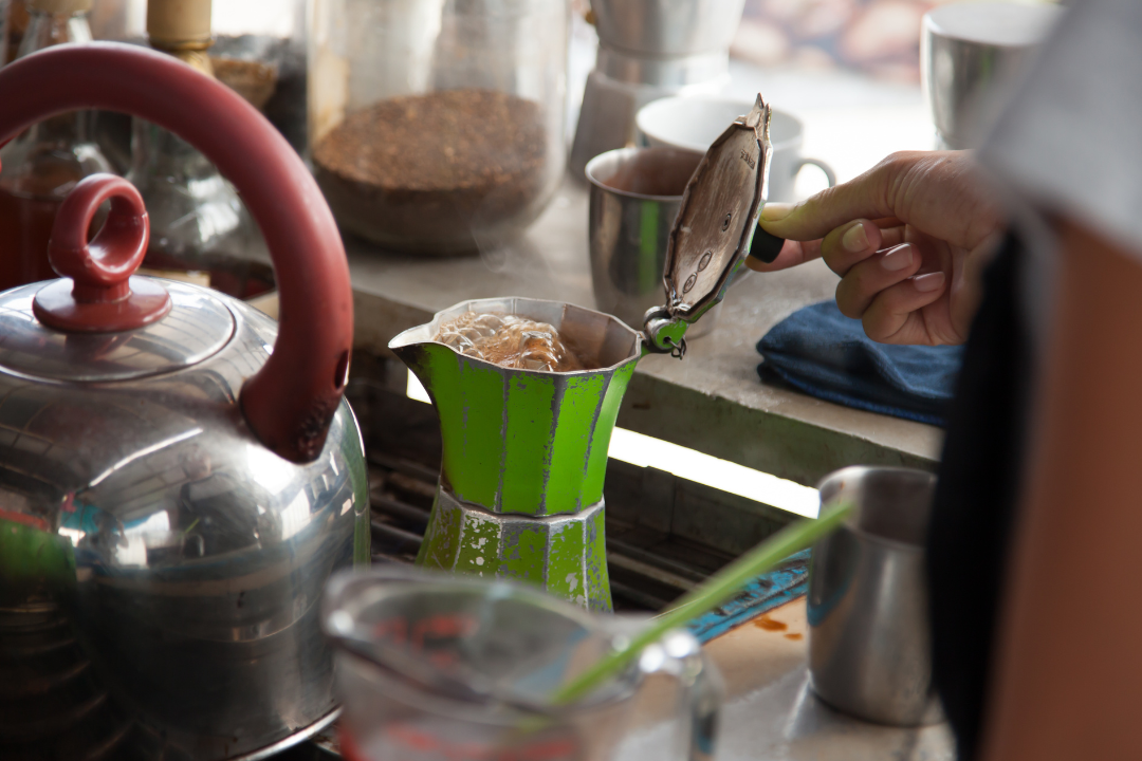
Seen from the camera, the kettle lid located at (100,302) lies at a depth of 0.71 meters.
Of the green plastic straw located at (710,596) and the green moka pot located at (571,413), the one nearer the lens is the green plastic straw.
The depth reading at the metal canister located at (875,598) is 0.70 meters.
